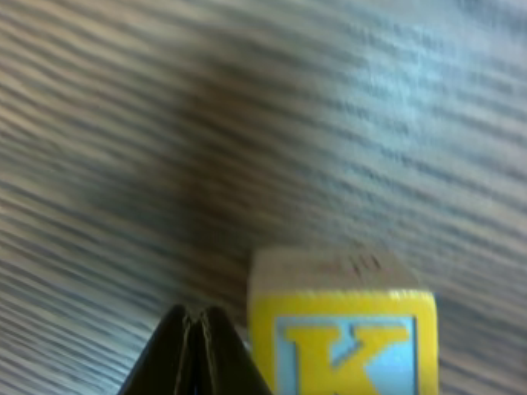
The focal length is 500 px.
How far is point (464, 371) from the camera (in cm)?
10.6
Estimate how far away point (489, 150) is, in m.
0.10
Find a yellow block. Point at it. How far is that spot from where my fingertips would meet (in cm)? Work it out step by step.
Where the fingertips would meet: pixel (192, 331), depth ≈ 9.5 cm
Yellow block: pixel (342, 306), depth ≈ 8.3 cm
Forward = object depth - fingertip depth = 8.3 - 9.5 = -1.2 cm
Right of the fingertips ≈ 2.5 cm
Down from the fingertips ≈ -0.8 cm
Straight-line distance = √(forward² + right² + down²) = √((-1.2)² + 2.5² + (-0.8)²) = 2.9 cm
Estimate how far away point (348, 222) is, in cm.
10.9
